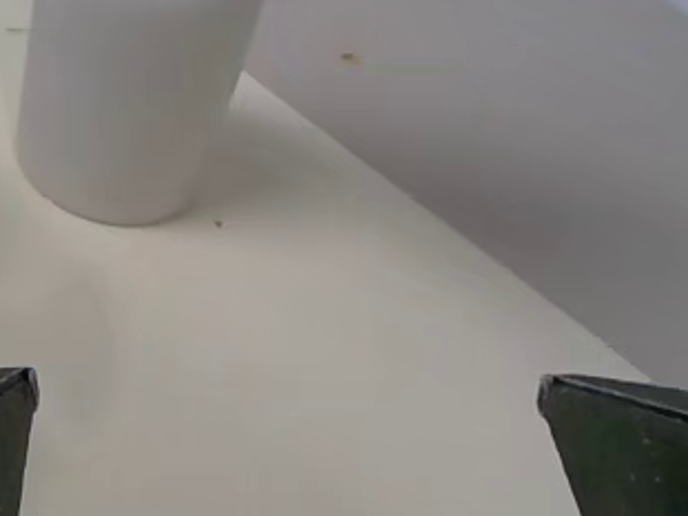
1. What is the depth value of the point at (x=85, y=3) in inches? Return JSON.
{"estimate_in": 10.9}
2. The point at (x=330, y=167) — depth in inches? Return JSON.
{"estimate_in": 16.7}
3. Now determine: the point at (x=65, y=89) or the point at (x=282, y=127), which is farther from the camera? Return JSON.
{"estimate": "point at (x=282, y=127)"}
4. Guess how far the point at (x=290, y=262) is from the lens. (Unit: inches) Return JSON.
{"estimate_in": 14.5}
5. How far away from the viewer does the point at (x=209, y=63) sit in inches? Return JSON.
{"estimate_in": 11.7}
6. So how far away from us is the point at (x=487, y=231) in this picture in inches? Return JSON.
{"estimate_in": 17.2}
